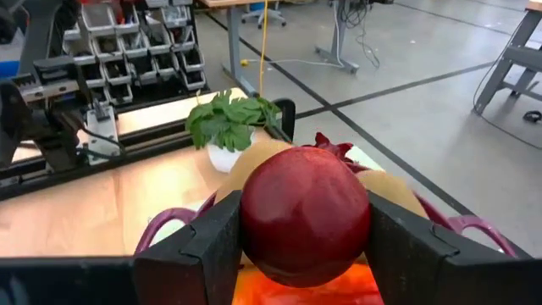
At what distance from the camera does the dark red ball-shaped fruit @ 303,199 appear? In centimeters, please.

~8.3 cm.

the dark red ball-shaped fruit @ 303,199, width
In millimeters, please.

~42 mm.

